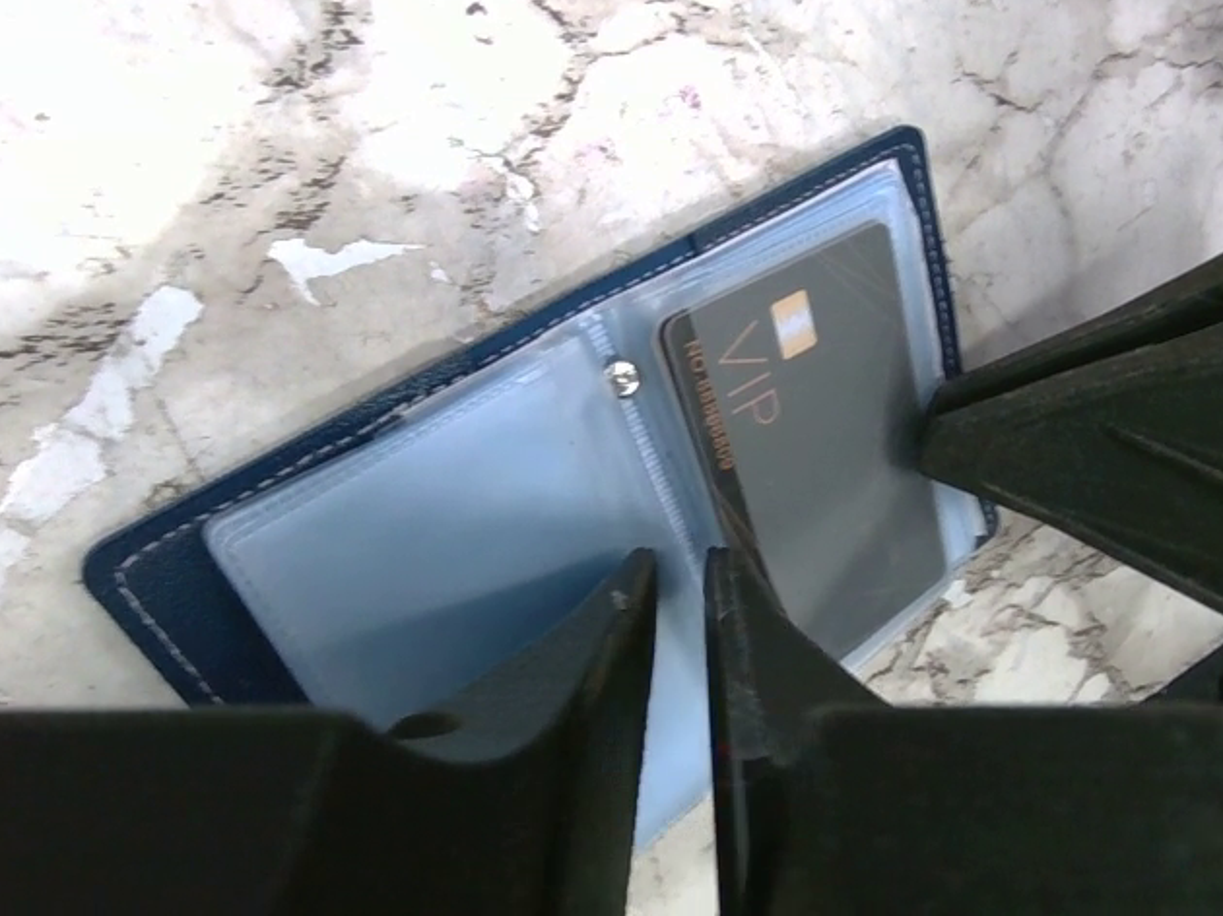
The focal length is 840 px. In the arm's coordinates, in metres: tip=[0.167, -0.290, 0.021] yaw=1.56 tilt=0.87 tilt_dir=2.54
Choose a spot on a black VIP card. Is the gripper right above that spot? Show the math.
Black VIP card: pixel (791, 371)
Going straight down, the gripper lands at: (652, 551)
Gap right in the picture: about 0.031 m
Gap up in the picture: about 0.032 m
Picture right, in the arm's axes = (cos(yaw), sin(yaw)) = (cos(1.56), sin(1.56)) = (0.011, 1.000)
Picture up, in the arm's axes = (-sin(yaw), cos(yaw)) = (-1.000, 0.011)
Move = gap right * picture right + gap up * picture up = 0.031 * (0.011, 1.000) + 0.032 * (-1.000, 0.011) = (-0.032, 0.031) m
Target = tip + move = (0.167, -0.290) + (-0.032, 0.031) = (0.135, -0.259) m
Distance to move = sqrt((-0.032)^2 + 0.031^2) = 0.045 m
Lined up (within 0.02 m)? 0.045 >= 0.02, so no
